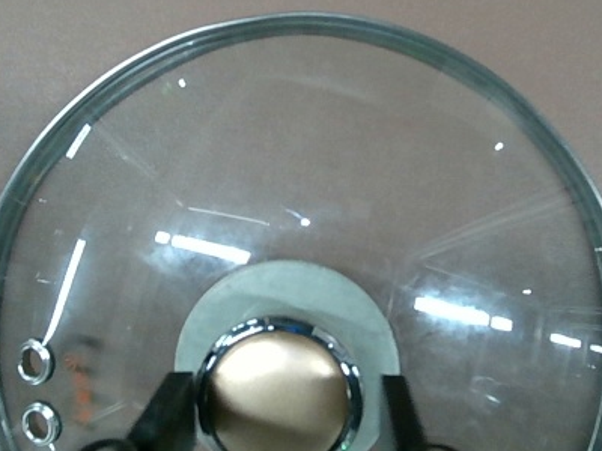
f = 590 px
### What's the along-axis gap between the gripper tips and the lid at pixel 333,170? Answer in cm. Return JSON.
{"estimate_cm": 5.6}

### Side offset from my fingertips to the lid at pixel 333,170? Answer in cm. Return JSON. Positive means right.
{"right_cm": 1.4}

